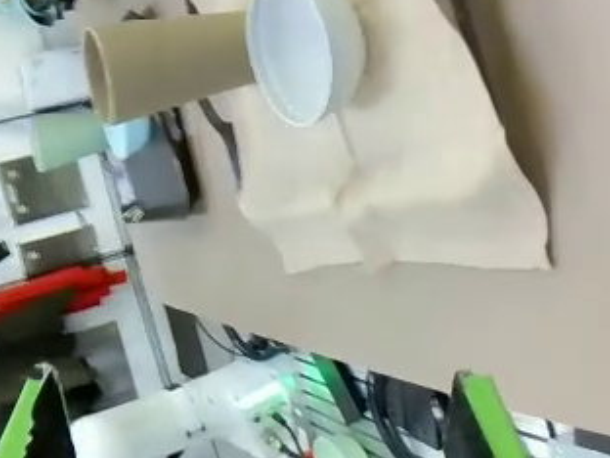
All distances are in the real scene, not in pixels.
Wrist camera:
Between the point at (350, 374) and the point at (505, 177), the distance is 67.4 cm.
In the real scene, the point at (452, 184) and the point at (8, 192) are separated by 437.4 cm, point to point.
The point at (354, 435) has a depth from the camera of 104.3 cm.
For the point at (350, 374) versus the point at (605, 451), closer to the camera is the point at (605, 451).
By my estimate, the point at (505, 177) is 38.8 cm from the camera.
